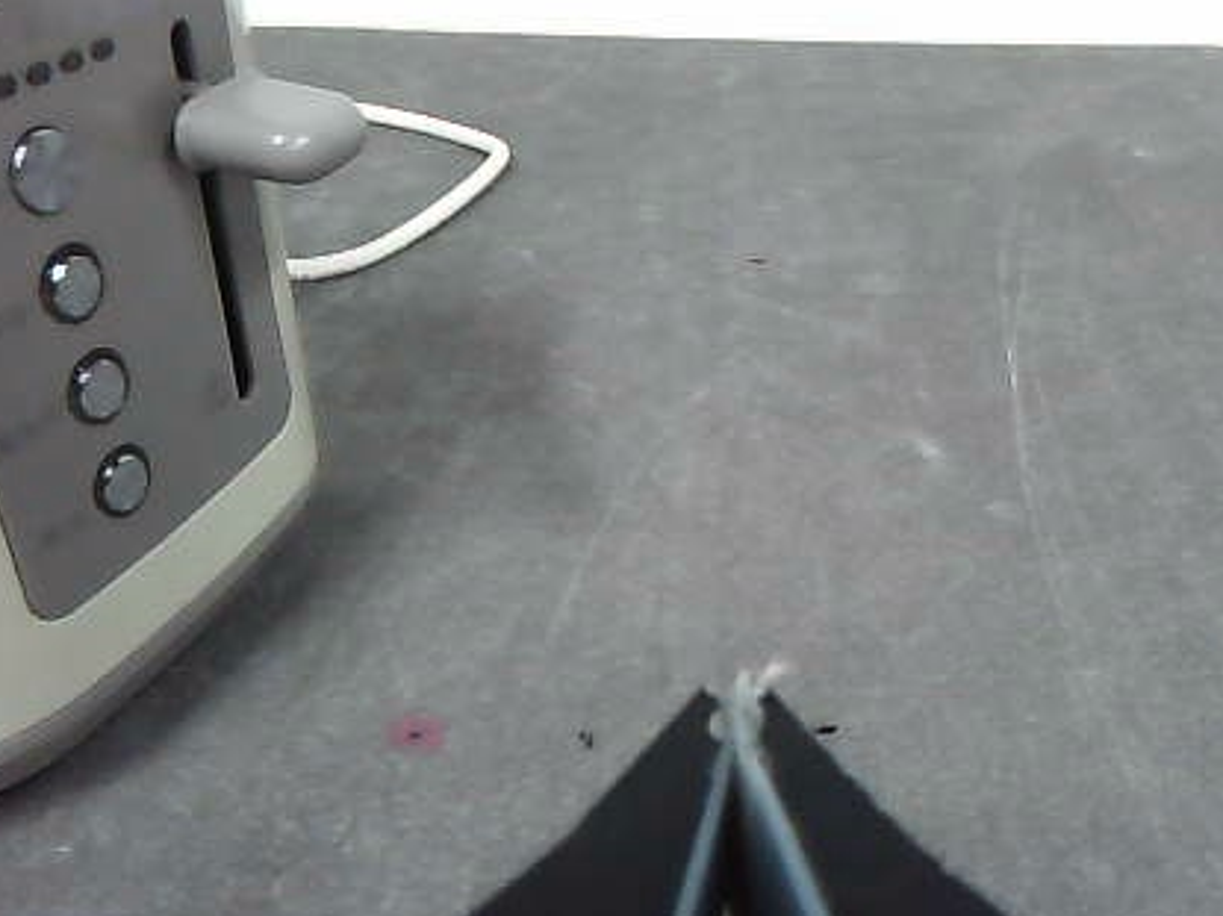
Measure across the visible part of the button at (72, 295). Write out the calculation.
Real span: about 1.3 cm
Edge pixels: (72, 248), (72, 322)
Span in pixels = 322 - 248 = 74 px
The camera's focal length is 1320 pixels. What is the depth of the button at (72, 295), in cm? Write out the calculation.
Depth = focal length * real span / span in pixels = 1320 * 1.3 / 74 = 23.2 cm
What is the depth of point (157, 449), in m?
0.261
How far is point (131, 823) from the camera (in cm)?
26.4
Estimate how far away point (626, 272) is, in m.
0.483
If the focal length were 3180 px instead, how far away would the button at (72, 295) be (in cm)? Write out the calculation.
Depth = focal length * real span / span in pixels = 3180 * 1.3 / 74 = 55.9 cm
